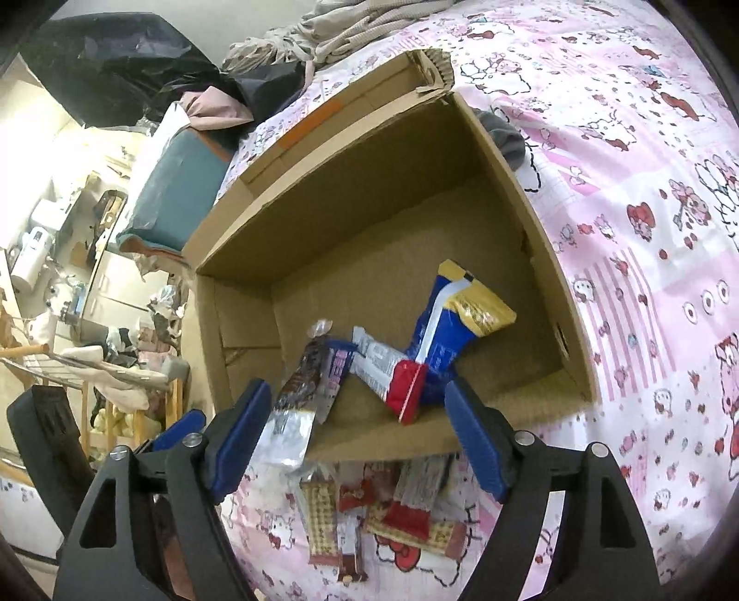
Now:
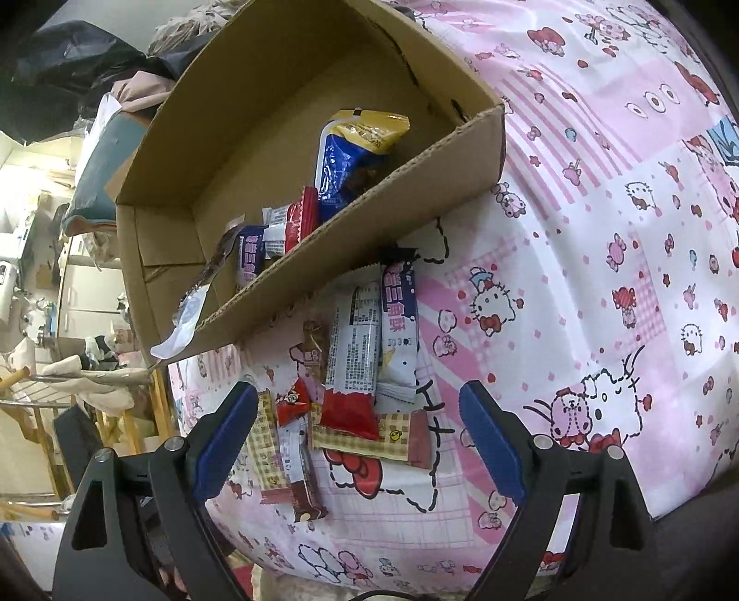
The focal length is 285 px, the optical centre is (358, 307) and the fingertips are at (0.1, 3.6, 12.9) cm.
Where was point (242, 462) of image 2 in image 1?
[287, 521]
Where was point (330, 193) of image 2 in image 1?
[437, 367]
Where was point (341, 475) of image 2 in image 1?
[385, 553]
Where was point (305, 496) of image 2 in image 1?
[353, 565]
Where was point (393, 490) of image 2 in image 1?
[426, 569]
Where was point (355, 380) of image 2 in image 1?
[420, 500]
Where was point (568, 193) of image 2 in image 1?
[611, 392]
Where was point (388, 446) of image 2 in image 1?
[433, 543]
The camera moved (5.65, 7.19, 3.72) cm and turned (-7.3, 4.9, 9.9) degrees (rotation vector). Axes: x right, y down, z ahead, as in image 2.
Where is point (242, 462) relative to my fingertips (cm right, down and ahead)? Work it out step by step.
In image 1: (287, 521)
Lens distortion: too large to triangulate
Depth ≈ 25.0 cm
Right of the camera ≈ -12.1 cm
Down from the camera ≈ 16.3 cm
Offset = (right, down, depth) − fingertips = (-12.1, 16.3, 25.0) − (0.1, 3.6, 12.9) = (-12.2, 12.7, 12.1) cm
If I closed now, would that point be between the fingertips? no
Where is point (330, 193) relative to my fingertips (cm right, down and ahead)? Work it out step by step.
In image 1: (437, 367)
Lens distortion: small
Without the rotation = (437, 367) rotated by (7.3, -4.9, -9.9) degrees = (416, 317)
Parallax in y = 317 − 193 = 124 px
Pixels from centre = 317 − 307 = 10 px
Depth = (focal length × move down − pixels from centre × move ahead) / parallax = (285 × 7.19 − 10 × 3.72) / 124 = (2049.15 − 37.2) / 124 = 2011.95 / 124 = 16.2 cm
Right of the camera ≈ -1.7 cm
Down from the camera ≈ -6.9 cm
Offset = (right, down, depth) − fingertips = (-1.7, -6.9, 16.2) − (0.1, 3.6, 12.9) = (-1.8, -10.5, 3.3) cm
If I closed now, would that point be between the fingertips? no
